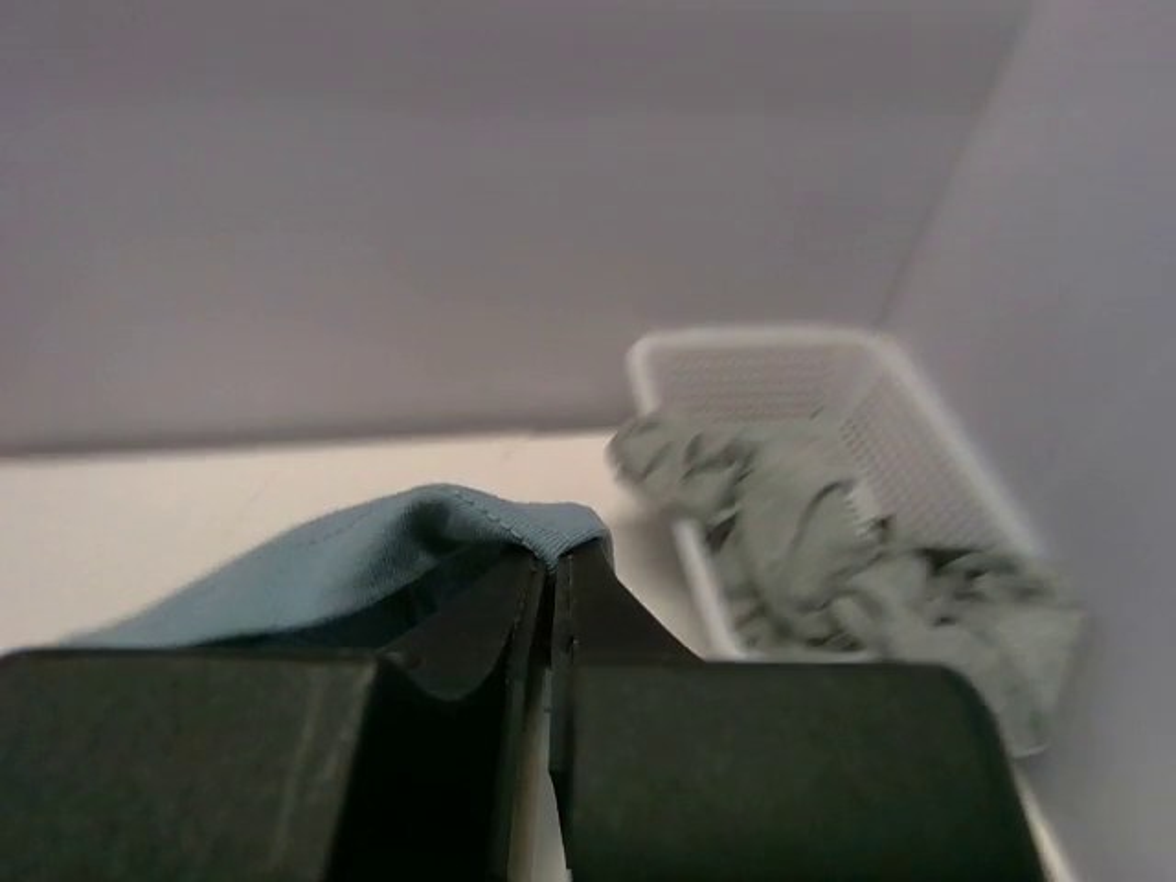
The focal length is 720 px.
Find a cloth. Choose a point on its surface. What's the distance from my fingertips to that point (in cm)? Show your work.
Where the fingertips would meet: at (558, 532), depth ~ 14.9 cm
Cloth: at (822, 587), depth ~ 49.9 cm
Forward = object depth - fingertip depth = 49.9 - 14.9 = 35.0 cm
Right of the fingertips ~ 16.9 cm
Down from the fingertips ~ 7.7 cm
Distance = sqrt(forward**2 + right**2 + down**2) = sqrt(35.0**2 + 16.9**2 + 7.7**2) = 39.6 cm
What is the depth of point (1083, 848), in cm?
49.9
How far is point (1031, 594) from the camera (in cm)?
50.0
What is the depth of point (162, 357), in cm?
59.6
